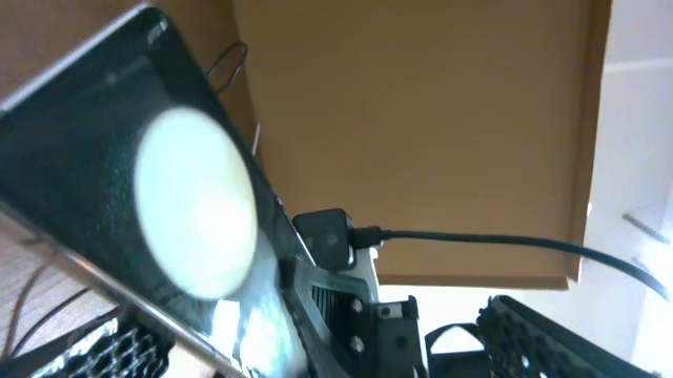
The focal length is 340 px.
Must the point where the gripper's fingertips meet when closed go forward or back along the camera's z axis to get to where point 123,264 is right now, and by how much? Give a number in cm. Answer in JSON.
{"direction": "back", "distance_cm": 2.8}

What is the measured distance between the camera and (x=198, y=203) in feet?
0.302

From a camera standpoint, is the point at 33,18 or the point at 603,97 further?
the point at 603,97

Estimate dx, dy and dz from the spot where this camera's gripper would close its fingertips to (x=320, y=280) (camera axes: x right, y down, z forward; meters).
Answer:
(-0.007, 0.010, 0.068)

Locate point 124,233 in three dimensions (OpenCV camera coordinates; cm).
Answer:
(-4.3, 0.9, 6.8)

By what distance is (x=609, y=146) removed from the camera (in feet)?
7.965

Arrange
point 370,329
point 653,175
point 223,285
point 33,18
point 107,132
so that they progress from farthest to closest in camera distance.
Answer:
point 653,175, point 33,18, point 370,329, point 223,285, point 107,132

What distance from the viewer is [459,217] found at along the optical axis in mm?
874

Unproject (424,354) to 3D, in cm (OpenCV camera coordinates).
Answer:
(4.9, 9.3, 19.2)

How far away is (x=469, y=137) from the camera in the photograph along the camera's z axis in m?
0.806

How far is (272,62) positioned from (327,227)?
695mm

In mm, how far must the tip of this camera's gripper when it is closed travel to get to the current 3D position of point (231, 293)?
31

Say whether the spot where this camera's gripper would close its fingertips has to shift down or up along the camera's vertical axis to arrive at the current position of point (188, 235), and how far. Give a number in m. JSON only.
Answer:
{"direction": "up", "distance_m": 0.022}

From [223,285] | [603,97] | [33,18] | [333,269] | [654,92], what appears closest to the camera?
[223,285]

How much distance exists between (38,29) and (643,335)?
382.5cm

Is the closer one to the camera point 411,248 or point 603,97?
point 603,97

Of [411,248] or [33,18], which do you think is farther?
[411,248]

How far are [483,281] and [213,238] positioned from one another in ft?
3.161

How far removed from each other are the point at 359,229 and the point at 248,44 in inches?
28.89

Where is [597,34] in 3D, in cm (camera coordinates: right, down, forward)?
(53.3, -31.8, 69.0)

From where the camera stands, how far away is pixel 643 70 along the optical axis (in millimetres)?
2176

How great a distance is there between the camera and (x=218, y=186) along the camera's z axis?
10.3cm

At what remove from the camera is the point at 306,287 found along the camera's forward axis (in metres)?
0.148

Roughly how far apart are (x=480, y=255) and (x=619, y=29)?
1.916 meters

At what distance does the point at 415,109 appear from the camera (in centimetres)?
80.8

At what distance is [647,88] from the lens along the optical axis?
87.78 inches

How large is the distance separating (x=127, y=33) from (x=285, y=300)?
0.340 ft
